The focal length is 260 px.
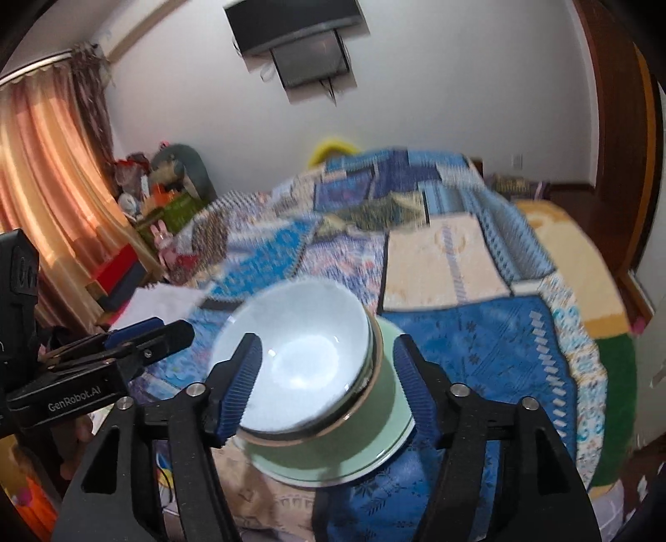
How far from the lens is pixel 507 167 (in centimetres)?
133.9

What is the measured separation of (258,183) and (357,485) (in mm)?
1810

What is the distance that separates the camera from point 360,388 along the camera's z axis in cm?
15.8

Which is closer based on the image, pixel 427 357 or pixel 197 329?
pixel 427 357

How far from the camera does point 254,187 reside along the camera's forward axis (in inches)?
67.29

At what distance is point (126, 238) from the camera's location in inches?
53.93

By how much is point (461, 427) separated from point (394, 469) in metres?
0.150

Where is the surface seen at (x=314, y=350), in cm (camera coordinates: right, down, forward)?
(-1.1, 6.9, 23.5)

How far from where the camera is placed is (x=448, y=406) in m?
0.070

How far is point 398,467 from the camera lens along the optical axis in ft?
0.523

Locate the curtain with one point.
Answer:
(50, 175)

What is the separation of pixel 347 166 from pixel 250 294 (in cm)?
61.5

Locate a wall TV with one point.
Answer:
(310,54)

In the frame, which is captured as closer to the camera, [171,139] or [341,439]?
[341,439]

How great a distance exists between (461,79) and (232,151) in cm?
157.5

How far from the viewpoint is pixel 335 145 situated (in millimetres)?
1443

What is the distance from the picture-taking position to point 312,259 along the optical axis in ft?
1.564

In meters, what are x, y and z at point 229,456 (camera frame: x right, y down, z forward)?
(-0.101, 0.187, 0.207)

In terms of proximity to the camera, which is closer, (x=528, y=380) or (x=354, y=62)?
(x=528, y=380)

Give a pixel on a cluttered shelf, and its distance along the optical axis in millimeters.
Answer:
(142, 196), 1438 millimeters
